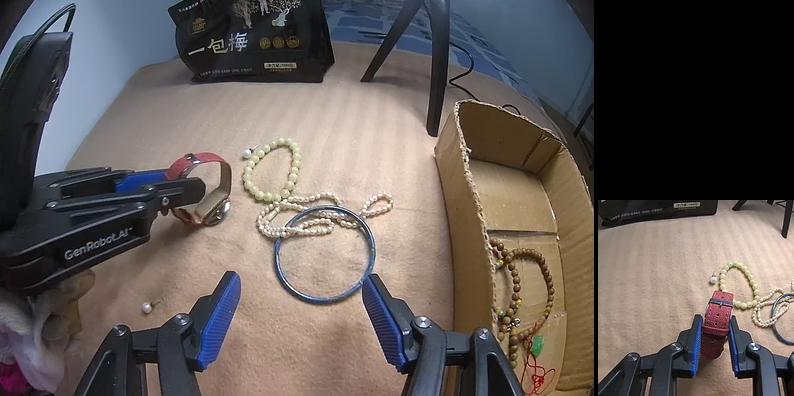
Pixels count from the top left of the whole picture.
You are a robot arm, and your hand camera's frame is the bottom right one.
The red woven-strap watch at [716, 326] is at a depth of 10.3 centimetres.
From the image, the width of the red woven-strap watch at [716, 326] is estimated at 1.9 centimetres.
